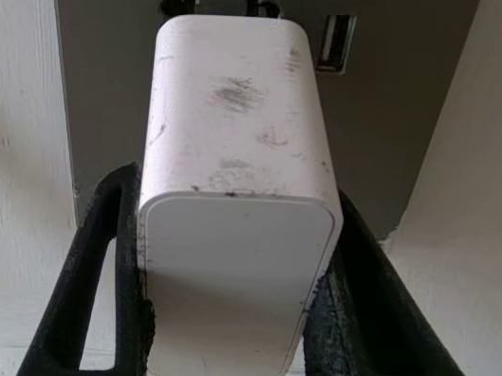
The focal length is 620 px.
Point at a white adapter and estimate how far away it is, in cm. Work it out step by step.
Location: (241, 217)
Edge pixels: (140, 196), (339, 202)
Span in the image = √((339 - 140)² + (202 - 196)²) = 199 px
Physical span ≈ 2.8 cm
Distance = focal length · physical span / span in the image = 620 · 2.8 / 199 = 8.7 cm
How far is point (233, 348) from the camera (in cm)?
11.4
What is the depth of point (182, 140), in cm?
9.3
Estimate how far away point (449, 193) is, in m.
0.15
